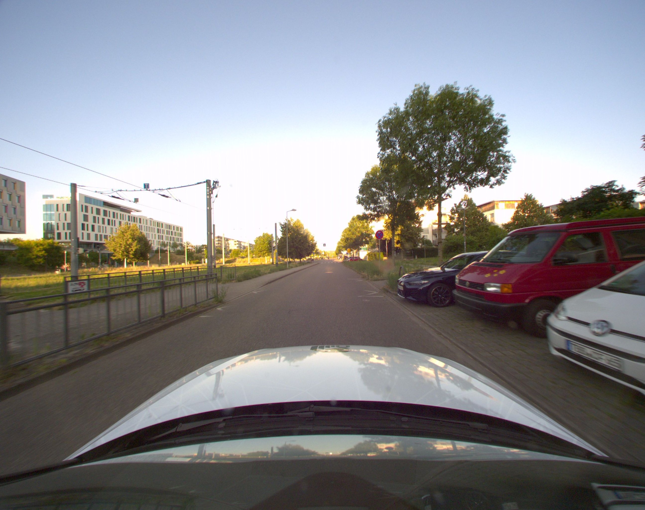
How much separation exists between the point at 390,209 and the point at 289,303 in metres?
13.5

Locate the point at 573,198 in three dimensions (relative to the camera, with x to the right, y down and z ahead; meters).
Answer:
(16.31, -3.58, 15.99)

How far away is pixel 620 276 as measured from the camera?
10.3ft

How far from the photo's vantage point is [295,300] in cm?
828

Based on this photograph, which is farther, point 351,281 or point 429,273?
point 351,281

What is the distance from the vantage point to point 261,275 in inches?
759

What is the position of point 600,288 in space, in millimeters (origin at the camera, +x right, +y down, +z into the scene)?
(3427, 430, 3027)

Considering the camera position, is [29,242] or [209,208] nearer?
[209,208]

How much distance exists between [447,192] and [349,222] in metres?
31.6

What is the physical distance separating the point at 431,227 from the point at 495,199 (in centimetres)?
1892

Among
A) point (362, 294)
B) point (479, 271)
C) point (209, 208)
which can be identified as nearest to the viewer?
point (479, 271)

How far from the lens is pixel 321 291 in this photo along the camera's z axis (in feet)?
33.2

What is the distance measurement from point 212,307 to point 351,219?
36736 millimetres

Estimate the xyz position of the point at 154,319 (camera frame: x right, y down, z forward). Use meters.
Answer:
(-4.20, 1.59, 5.89)

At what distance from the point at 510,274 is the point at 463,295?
1.03 m

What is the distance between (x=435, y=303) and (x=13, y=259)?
76833 mm

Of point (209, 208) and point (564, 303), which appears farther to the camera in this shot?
point (209, 208)

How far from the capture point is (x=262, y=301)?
333 inches

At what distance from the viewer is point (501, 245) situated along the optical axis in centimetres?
538

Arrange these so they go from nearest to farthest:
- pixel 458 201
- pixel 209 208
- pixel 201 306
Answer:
pixel 201 306 < pixel 209 208 < pixel 458 201

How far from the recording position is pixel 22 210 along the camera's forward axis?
7483 cm

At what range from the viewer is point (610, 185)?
1405 centimetres

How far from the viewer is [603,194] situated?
1459cm
